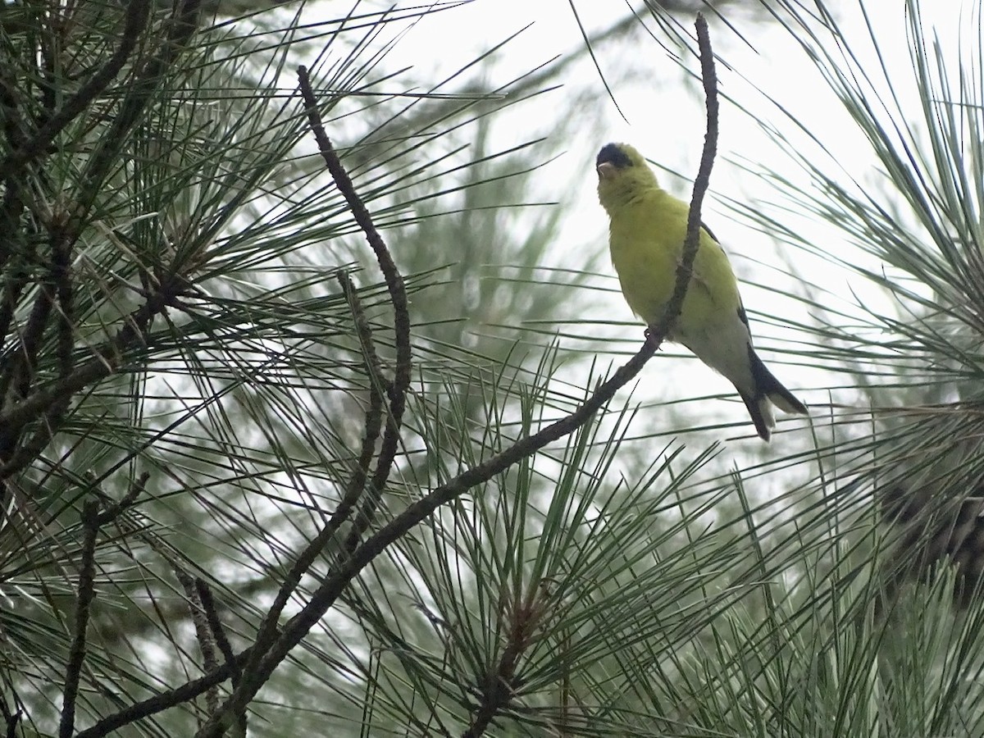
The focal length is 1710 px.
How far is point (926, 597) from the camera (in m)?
0.733
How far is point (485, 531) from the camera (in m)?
0.686
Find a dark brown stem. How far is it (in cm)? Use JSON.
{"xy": [388, 275], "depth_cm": 64.9}
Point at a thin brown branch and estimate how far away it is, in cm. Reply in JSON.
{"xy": [508, 453], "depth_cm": 64.0}
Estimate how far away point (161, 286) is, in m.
0.679
